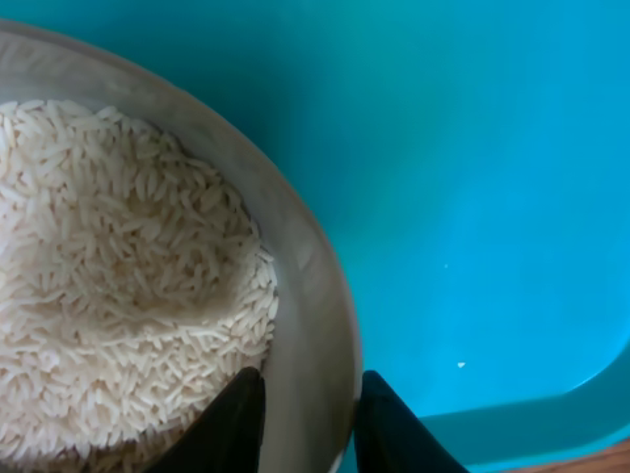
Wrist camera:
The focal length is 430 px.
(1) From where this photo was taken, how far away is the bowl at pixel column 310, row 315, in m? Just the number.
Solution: 0.096
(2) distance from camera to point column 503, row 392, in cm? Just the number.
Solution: 14.7
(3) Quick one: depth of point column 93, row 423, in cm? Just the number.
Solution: 10.0
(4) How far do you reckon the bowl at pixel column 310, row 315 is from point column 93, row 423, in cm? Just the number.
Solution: 5.8
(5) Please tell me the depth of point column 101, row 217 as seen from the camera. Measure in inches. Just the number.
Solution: 3.6
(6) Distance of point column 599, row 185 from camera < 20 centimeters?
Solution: Yes
